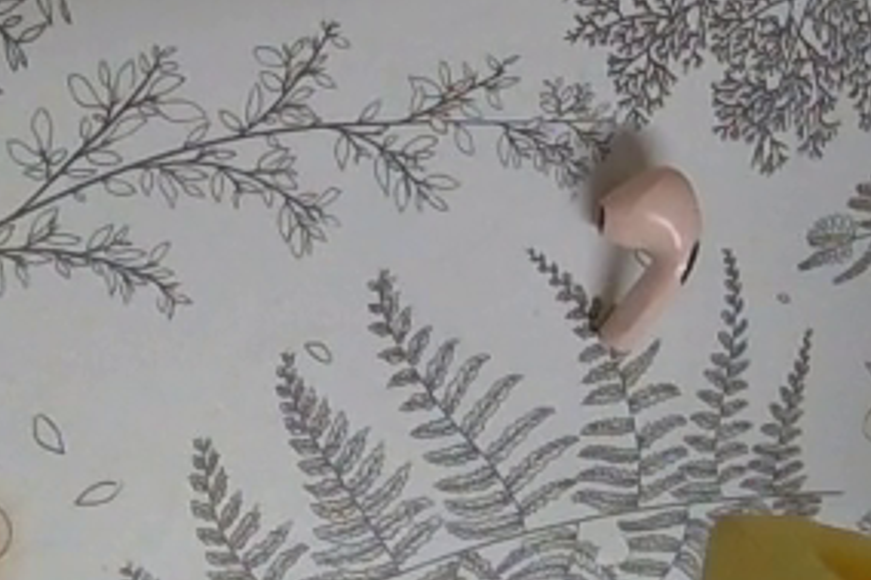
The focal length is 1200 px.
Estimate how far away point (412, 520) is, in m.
0.197
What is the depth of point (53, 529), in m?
0.172
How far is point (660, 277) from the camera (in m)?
0.198
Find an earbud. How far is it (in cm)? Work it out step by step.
Pixel: (654, 213)
Endpoints: (650, 170), (650, 326)
Size in the image = 326 − 170 = 156 px
Physical size ≈ 2.7 cm
Distance from the camera = focal length × physical size ÷ size in the image = 1200 × 2.7 ÷ 156 = 20.8 cm
